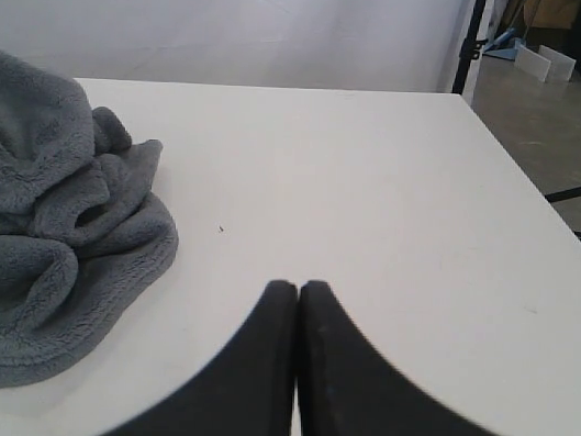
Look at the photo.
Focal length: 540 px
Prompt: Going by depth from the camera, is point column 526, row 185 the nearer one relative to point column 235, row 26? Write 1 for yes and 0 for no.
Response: 1

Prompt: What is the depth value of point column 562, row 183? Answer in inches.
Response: 92.5 inches

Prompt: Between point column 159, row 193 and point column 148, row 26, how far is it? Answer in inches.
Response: 29.0 inches

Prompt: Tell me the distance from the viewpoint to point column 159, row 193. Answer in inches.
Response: 18.5 inches

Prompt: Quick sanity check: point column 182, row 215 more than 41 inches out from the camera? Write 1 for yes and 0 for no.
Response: 0

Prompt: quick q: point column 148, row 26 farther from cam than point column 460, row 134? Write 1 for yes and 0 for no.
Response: 1

